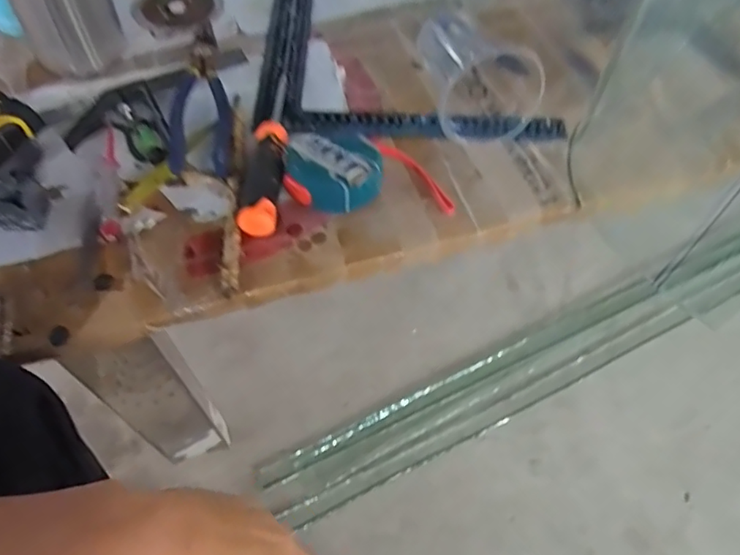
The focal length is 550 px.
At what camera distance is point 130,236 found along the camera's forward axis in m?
0.439

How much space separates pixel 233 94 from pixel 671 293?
76.7cm

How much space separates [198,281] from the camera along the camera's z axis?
423 millimetres

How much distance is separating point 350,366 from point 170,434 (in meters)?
0.284

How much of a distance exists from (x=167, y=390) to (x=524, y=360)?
522 mm

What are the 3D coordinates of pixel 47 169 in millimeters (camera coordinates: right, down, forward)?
(-280, -94, 479)

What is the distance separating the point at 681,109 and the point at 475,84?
8.48 inches

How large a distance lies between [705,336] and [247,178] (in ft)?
2.548

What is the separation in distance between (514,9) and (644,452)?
611 mm

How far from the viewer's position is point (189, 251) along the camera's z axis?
1.432 feet

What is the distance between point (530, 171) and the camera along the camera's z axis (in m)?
0.493

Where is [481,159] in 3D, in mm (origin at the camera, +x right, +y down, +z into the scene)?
(99, -105, 496)

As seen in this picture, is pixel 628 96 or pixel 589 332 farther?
pixel 589 332

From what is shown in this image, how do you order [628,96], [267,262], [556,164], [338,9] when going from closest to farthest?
1. [267,262]
2. [556,164]
3. [628,96]
4. [338,9]

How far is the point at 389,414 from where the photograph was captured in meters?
0.796

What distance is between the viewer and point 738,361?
0.858 m

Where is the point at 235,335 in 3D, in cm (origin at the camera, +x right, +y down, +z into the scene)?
(-20.0, 8.7, 81.8)

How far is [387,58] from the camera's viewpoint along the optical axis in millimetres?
566

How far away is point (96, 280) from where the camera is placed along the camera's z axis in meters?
0.421

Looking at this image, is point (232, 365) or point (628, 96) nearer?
point (628, 96)

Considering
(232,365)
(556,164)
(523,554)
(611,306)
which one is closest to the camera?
(556,164)

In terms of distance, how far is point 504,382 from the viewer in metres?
0.830

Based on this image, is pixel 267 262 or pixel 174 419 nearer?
pixel 267 262
